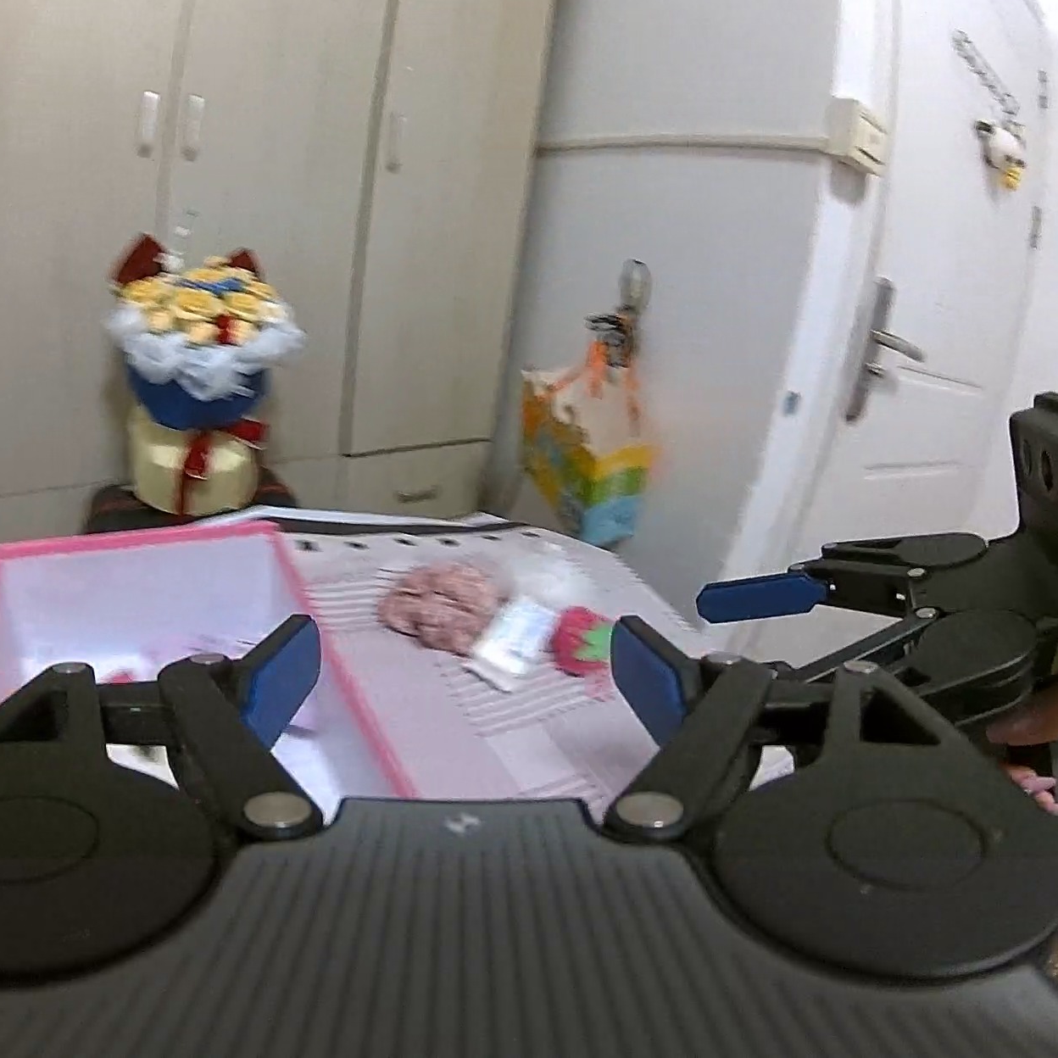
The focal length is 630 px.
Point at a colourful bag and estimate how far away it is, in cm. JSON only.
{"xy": [589, 465], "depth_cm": 92.6}
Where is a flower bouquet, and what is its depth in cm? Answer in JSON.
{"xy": [199, 381], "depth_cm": 72.5}
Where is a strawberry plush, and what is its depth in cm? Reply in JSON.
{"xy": [585, 643], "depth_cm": 49.8}
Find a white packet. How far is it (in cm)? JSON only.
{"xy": [513, 643], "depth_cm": 49.4}
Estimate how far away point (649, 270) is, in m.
0.96
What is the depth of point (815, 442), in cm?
83.0
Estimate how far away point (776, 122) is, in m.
0.69
